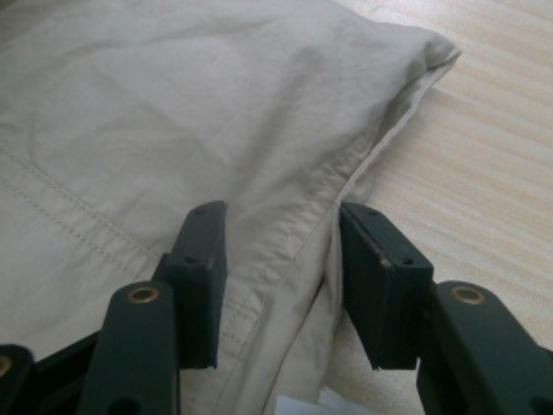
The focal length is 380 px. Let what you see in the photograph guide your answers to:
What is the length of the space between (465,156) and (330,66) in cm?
5.3

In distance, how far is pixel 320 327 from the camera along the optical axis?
90 mm

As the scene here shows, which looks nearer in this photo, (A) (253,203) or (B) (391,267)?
(B) (391,267)

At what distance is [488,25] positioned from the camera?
0.150 metres

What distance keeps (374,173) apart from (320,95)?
0.030 m

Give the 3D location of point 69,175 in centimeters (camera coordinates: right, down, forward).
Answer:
(-6.3, -1.0, 10.9)

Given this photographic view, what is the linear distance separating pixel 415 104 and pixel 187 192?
0.238 ft

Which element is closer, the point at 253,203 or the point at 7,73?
the point at 253,203

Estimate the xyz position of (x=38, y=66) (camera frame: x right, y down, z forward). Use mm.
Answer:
(-85, -51, 127)

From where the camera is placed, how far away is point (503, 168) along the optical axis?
127 millimetres

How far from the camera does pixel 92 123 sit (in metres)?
0.117

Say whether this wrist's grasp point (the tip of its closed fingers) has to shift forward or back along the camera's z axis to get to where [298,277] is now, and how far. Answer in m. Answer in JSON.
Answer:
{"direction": "back", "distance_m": 0.018}

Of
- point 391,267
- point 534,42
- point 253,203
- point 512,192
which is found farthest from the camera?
point 534,42

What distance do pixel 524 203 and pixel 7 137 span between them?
166 mm

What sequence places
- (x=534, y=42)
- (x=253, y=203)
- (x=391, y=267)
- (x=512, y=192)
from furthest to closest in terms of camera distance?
1. (x=534, y=42)
2. (x=512, y=192)
3. (x=253, y=203)
4. (x=391, y=267)

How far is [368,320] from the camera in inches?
3.09

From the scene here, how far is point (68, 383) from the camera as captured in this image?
0.059m

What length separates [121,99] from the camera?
0.398 ft

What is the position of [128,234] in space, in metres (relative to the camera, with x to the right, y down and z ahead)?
(-0.040, 0.007, 0.098)

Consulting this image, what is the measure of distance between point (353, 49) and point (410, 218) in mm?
57

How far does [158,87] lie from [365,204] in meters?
0.078

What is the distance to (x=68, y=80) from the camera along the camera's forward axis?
125 mm

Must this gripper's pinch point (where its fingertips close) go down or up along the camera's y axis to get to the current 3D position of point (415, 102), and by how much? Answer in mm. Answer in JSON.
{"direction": "up", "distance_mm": 38}

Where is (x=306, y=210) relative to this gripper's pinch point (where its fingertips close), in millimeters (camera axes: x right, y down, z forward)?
(8, -6, -12)

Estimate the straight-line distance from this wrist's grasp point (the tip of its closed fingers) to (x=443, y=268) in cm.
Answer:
5.0

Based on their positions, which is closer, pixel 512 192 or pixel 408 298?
pixel 408 298

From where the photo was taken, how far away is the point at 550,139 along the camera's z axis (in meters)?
0.132
